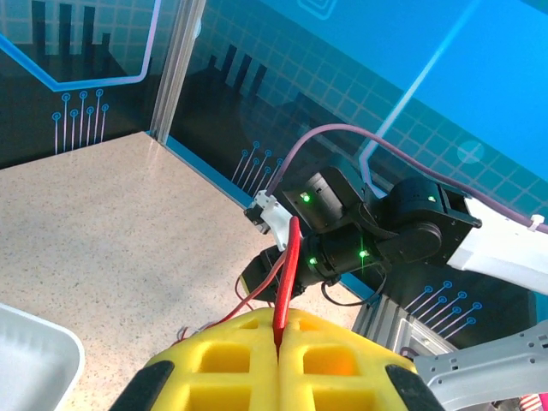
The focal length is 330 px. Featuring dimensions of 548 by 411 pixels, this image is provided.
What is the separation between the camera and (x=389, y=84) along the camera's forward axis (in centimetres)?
62.5

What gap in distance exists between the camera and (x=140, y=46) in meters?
0.711

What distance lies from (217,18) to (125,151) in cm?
37.2

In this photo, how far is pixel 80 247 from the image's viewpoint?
56.5 centimetres

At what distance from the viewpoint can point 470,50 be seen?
0.547 meters

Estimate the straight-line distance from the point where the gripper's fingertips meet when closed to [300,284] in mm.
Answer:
304

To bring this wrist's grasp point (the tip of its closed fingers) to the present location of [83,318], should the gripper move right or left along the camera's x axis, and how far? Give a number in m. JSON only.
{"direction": "left", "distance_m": 0.280}

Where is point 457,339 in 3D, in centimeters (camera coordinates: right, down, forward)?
(42.2, 30.8, 75.7)

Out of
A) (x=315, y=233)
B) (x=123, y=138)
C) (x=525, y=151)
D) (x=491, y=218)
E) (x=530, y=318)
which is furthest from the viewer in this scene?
(x=123, y=138)

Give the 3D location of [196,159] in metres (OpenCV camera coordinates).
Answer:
(-0.212, -0.124, 0.912)

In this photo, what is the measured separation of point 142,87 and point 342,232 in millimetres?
661

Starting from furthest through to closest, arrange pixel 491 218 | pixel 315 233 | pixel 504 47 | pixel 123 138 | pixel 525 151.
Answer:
pixel 123 138, pixel 525 151, pixel 504 47, pixel 315 233, pixel 491 218

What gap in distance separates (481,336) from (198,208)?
2.257ft

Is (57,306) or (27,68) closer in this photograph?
(57,306)

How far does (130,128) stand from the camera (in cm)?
84.4

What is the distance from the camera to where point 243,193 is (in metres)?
0.887

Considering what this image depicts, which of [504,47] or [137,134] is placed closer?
[504,47]

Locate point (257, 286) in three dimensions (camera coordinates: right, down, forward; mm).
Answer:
(-20, 100, 409)

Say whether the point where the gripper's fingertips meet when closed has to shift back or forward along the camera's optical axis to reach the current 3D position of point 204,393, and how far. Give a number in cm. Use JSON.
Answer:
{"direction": "back", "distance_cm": 3.5}

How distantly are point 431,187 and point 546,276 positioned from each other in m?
0.132

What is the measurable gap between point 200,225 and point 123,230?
0.516 ft

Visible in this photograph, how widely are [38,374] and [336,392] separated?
0.500 meters

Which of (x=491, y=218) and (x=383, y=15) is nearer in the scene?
(x=491, y=218)

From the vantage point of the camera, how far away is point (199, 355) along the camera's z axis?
0.066 meters

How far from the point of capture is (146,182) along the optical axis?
74.6cm

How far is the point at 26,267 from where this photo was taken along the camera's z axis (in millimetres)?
503

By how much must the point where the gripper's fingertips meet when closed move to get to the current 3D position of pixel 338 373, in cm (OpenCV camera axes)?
(1.3, 0.2, -2.2)
